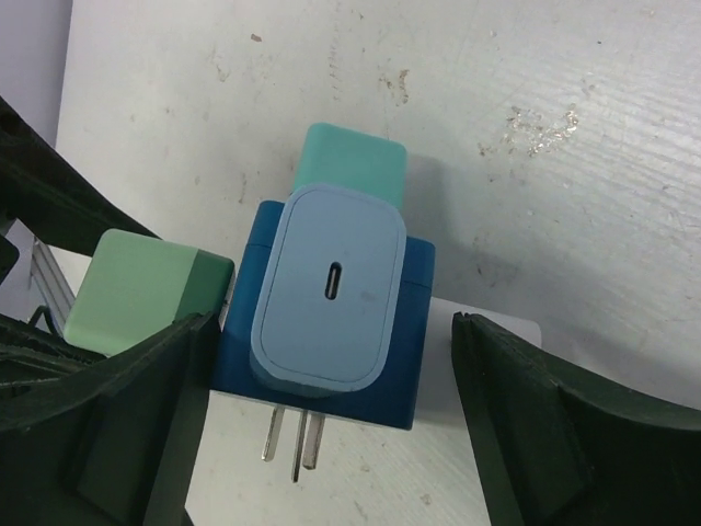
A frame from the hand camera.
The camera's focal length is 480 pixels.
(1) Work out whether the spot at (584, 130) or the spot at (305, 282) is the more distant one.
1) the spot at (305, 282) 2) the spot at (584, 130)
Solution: 2
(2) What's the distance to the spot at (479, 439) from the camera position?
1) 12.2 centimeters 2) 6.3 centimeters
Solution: 1
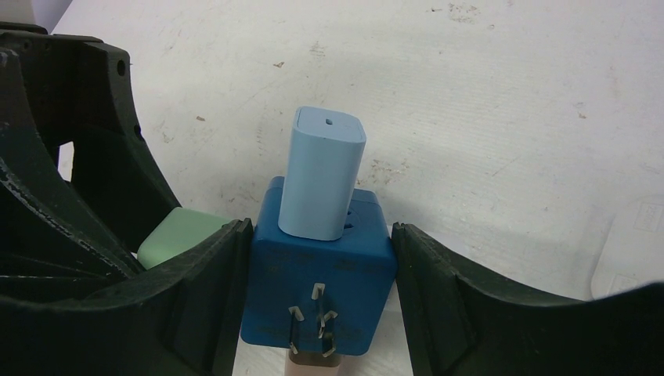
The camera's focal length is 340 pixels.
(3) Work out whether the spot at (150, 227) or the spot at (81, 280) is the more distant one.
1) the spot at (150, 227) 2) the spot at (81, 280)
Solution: 1
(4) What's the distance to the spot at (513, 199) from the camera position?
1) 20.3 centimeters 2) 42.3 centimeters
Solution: 1
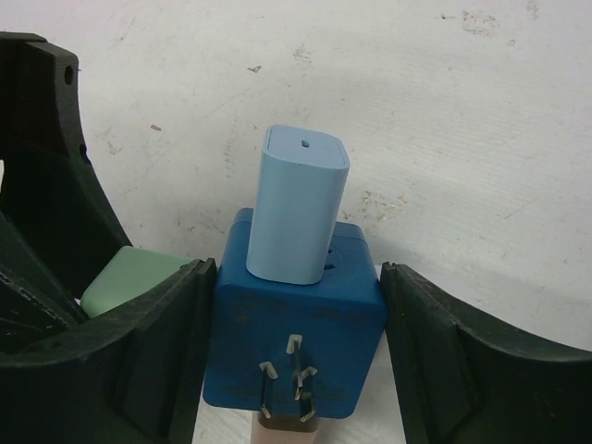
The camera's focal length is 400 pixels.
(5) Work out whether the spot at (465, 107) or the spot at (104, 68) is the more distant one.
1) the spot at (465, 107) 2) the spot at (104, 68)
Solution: 2
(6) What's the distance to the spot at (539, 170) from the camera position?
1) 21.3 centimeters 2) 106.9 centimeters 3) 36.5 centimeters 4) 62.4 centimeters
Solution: 1
